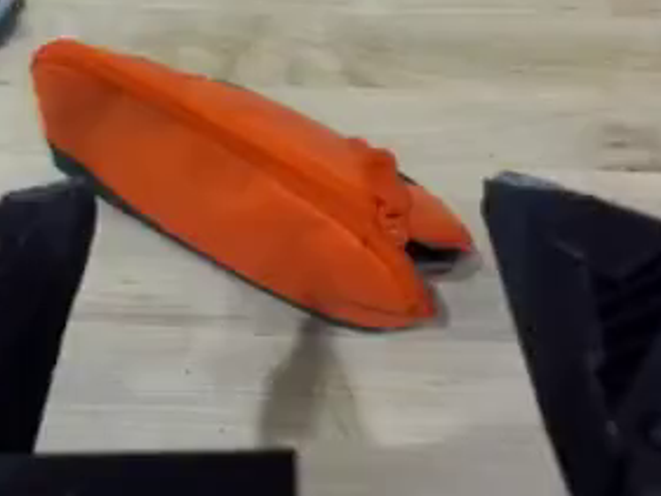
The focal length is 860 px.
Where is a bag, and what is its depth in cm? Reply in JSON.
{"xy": [281, 196], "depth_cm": 37.8}
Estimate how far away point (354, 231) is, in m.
0.368
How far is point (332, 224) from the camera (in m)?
0.370
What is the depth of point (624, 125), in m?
0.458
